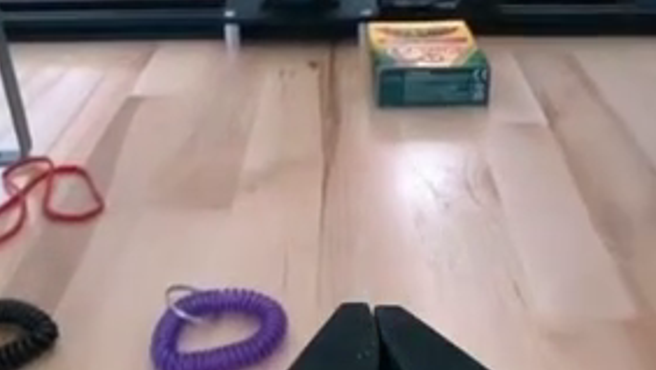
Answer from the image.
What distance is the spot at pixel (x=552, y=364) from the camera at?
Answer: roughly 28.6cm
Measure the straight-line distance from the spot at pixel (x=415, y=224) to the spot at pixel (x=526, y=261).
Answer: roughly 5.8cm
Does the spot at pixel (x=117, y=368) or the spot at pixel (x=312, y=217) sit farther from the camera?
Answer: the spot at pixel (x=312, y=217)
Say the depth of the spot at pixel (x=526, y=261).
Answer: roughly 34.6cm
